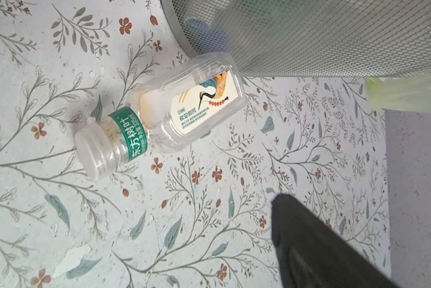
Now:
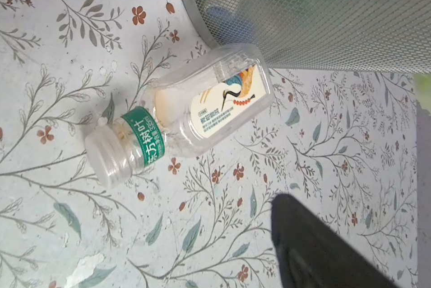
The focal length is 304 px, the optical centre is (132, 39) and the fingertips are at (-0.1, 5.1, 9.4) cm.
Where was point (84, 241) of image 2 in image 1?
[72, 232]
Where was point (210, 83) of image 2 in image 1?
[188, 85]
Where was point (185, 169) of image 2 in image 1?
[167, 168]
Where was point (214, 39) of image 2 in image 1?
[193, 49]
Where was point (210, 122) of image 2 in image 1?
[188, 120]
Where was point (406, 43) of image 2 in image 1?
[351, 50]
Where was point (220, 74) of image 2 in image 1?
[197, 78]
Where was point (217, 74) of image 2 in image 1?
[194, 78]
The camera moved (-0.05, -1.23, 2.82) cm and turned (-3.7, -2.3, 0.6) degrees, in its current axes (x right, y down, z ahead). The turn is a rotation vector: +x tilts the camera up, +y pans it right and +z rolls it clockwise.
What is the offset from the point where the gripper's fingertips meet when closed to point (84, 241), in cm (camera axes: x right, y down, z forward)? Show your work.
In image 1: (72, 232)
Lens distortion: small
With the camera's turn undone = (72, 232) rotated by (3.7, 2.3, -0.6) degrees = (88, 205)
Parallax in y = 205 - 241 = -36 px
Pixels from centre = 205 - 39 = 166 px
Depth = (focal length * move down - pixels from centre * move ahead) / parallax = (304 * (-1.23) - 166 * 2.82) / (-36) = (-373.92 - 468.12) / (-36) = -842.04 / (-36) = 23.4 cm
Right of the camera ≈ -3.7 cm
Down from the camera ≈ 14.5 cm
Offset = (right, down, depth) - fingertips = (-3.7, 14.5, 23.4) - (-0.1, 5.1, 9.4) = (-3.6, 9.4, 14.0) cm
Between the fingers? no
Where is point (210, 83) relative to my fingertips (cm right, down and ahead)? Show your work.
In image 1: (188, 85)
Lens distortion: small
With the camera's turn undone = (188, 85) rotated by (3.7, 2.3, -0.6) degrees = (201, 65)
Parallax in y = 65 - 83 = -18 px
Pixels from centre = 65 - 39 = 26 px
Depth = (focal length * move down - pixels from centre * move ahead) / parallax = (304 * (-1.23) - 26 * 2.82) / (-18) = (-373.92 - 73.32) / (-18) = -447.24 / (-18) = 24.8 cm
Right of the camera ≈ 6.4 cm
Down from the camera ≈ 3.4 cm
Offset = (right, down, depth) - fingertips = (6.4, 3.4, 24.8) - (-0.1, 5.1, 9.4) = (6.5, -1.7, 15.4) cm
Between the fingers? no
